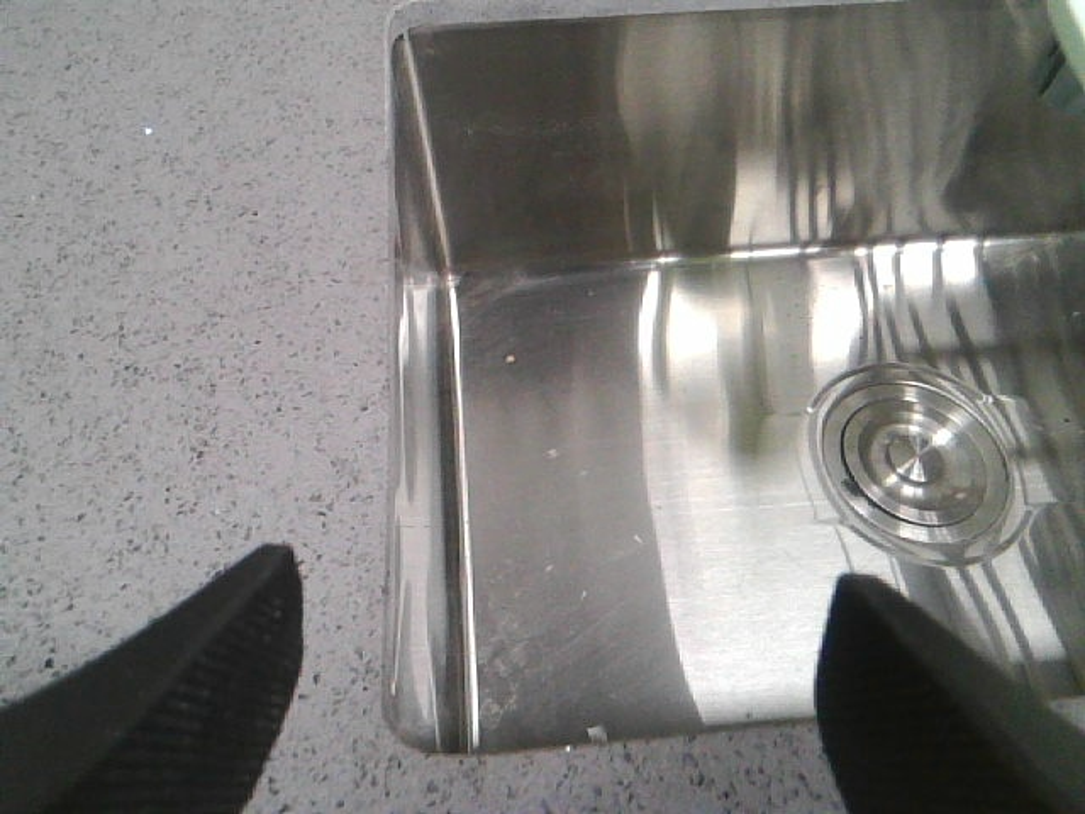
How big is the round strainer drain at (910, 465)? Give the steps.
Actual size ≈ 11.7 cm
Endpoints: (820, 477), (1004, 453)
Size in pixels = √((1004 − 820)² + (477 − 453)²) = 186 px
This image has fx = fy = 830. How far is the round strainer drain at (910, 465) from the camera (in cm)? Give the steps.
Depth = focal length × actual size ÷ size in pixels = 830 × 11.7 ÷ 186 = 52.2 cm
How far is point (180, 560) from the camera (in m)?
0.263
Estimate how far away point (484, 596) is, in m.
0.447
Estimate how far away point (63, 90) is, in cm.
37.5
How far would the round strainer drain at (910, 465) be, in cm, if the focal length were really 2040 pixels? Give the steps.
Depth = focal length × actual size ÷ size in pixels = 2040 × 11.7 ÷ 186 = 128.3 cm
